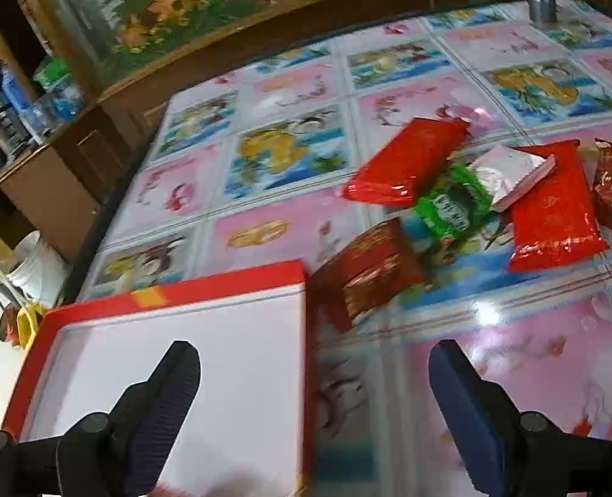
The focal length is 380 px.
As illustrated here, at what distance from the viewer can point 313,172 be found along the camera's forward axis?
1.079 feet

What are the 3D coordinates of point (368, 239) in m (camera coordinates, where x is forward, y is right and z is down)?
(0.225, 0.037, -0.005)

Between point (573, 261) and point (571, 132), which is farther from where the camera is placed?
point (571, 132)

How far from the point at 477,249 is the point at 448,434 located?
0.379 ft

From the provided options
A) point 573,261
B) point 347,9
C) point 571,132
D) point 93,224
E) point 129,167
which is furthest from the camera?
point 347,9

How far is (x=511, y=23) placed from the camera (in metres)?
0.434

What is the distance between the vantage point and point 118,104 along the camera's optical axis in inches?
48.66

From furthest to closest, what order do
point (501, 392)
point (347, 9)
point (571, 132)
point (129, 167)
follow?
point (347, 9), point (129, 167), point (571, 132), point (501, 392)

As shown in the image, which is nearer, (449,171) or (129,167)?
(449,171)

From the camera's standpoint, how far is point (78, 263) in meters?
0.378

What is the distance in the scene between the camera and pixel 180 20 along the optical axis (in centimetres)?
110.1

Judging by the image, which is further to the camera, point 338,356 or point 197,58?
point 197,58

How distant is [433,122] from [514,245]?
139 millimetres

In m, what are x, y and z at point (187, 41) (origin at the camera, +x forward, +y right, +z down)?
(1.149, -0.422, -0.730)

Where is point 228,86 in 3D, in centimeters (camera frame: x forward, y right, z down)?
(55.3, -12.4, -25.6)

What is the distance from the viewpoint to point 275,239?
0.288m

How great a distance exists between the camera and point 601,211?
187mm

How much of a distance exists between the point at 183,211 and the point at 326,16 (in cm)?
104.7

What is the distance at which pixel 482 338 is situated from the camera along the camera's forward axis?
18.1 centimetres

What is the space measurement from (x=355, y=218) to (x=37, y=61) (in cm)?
160.4

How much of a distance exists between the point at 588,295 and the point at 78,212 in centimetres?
168.0

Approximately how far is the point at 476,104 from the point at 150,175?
39.0cm

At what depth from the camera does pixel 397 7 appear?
1.074 m
